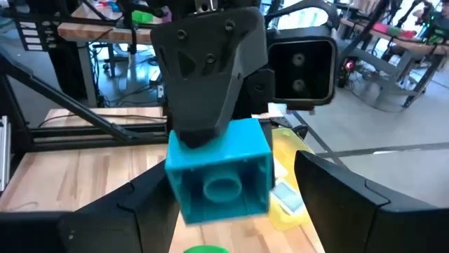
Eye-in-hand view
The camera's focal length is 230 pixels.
> Would a move to the left bring the gripper in line with the blue block @ (221, 175)?
A. Yes
B. No
A
